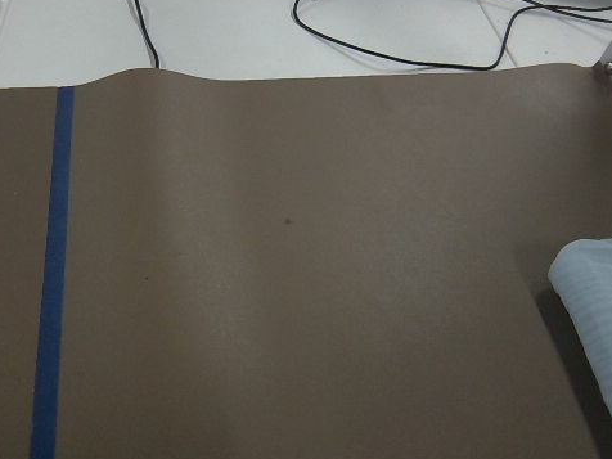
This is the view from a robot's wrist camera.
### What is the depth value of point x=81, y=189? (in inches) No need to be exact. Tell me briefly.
Its depth is about 13 inches.

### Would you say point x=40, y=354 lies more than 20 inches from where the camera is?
No.

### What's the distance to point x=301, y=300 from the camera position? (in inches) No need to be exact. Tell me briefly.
12 inches or so.

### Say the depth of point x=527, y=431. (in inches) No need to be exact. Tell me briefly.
The camera is 11 inches from point x=527, y=431.

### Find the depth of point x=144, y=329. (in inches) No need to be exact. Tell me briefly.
11 inches or so.

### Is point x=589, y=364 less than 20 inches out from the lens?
Yes.

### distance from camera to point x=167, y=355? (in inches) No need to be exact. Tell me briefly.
About 11 inches from the camera.

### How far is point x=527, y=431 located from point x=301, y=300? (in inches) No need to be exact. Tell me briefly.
roughly 5 inches

